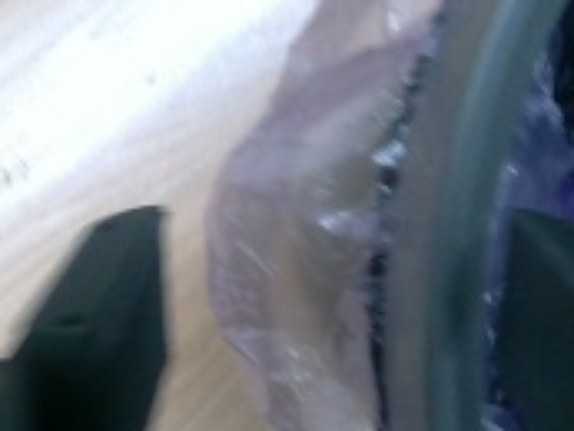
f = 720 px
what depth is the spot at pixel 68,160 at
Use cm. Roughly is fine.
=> 38 cm.
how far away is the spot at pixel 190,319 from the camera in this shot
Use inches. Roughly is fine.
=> 15 in.
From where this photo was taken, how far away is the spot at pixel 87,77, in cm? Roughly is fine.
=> 38 cm.
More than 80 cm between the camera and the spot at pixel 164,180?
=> No.
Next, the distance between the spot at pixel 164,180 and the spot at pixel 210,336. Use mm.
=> 88 mm.
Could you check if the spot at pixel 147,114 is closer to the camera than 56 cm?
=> Yes.
